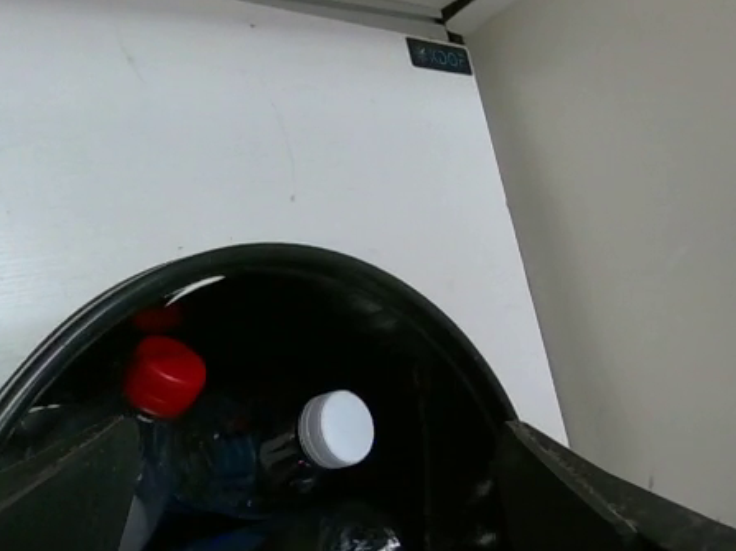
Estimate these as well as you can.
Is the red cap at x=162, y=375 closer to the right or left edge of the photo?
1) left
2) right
1)
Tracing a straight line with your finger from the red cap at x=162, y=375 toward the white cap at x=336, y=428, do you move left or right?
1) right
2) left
1)
